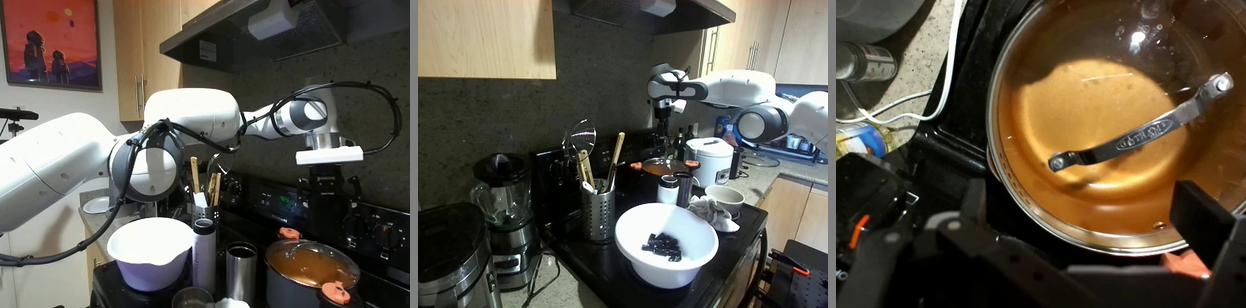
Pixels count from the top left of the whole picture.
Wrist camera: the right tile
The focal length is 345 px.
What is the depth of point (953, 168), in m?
0.443
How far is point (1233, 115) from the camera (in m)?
0.293
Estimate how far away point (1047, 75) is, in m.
0.389
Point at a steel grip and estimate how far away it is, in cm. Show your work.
Pixel: (1143, 136)
Edge pixels: (1054, 172), (1233, 83)
Size in pixels = √((1233 - 1054)² + (172 - 83)²) = 200 px
Actual size ≈ 13.5 cm
Depth = focal length · actual size / size in pixels = 345 · 13.5 / 200 = 23.3 cm
